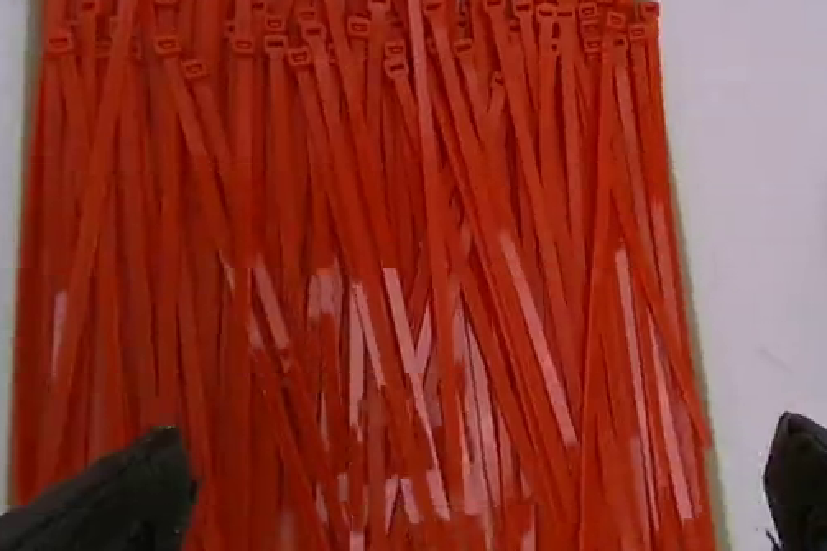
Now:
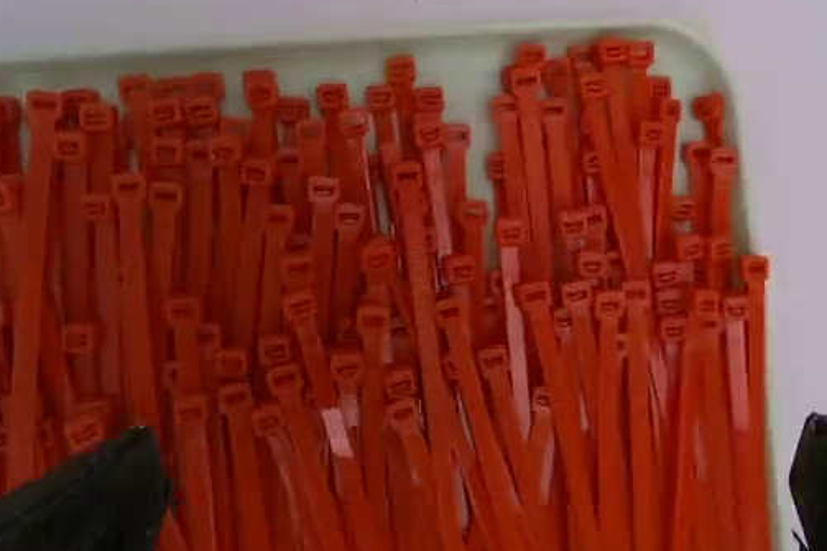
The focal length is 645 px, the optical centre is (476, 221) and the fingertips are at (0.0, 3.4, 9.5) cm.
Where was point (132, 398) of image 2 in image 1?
[199, 36]
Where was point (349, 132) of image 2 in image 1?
out of view
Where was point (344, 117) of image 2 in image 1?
out of view
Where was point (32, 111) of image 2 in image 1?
out of view
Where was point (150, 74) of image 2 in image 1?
out of view
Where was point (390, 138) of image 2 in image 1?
out of view
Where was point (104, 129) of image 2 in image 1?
out of view
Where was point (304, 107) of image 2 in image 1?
out of view
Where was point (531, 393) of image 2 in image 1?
[490, 73]
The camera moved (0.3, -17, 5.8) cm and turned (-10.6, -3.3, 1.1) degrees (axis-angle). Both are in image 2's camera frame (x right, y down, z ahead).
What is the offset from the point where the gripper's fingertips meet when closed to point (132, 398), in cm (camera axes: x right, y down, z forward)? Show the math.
Same point in image 1: (199, 36)
Lens distortion: small
With the camera's turn undone = (199, 36) rotated by (10.6, 3.3, -1.1) degrees = (219, -90)
Disparity in y = -90 - 398 = -488 px
Pixels from centre = -90 - 221 = -311 px
Depth = (focal length * move down - pixels from centre * move ahead) / disparity = (645 * (-17) - (-311) * 5.8) / (-488) = (-10965 - (-1803.8)) / (-488) = -9161.2 / (-488) = 18.8 cm
Right of the camera: about -10.1 cm
Down from the camera: about 5.3 cm
Offset = (right, down, depth) - fingertips = (-10.1, 5.3, 18.8) - (0.0, 3.4, 9.5) = (-10.1, 1.9, 9.3) cm
Between the fingers? no
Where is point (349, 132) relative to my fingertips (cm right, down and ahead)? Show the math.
Same point in image 1: out of view, so can't triangulate
Depth by eye: about 19.7 cm
Right of the camera = (x - centre x) * depth / focal length = (349 - 476) * 19.7 / 645 = -3.9 cm
Down from the camera = (y - centre y) * depth / focal length = (132 - 221) * 19.7 / 645 = -2.7 cm
Offset = (right, down, depth) - fingertips = (-3.9, -2.7, 19.7) - (0.0, 3.4, 9.5) = (-3.9, -6.1, 10.2) cm
Between the fingers? no
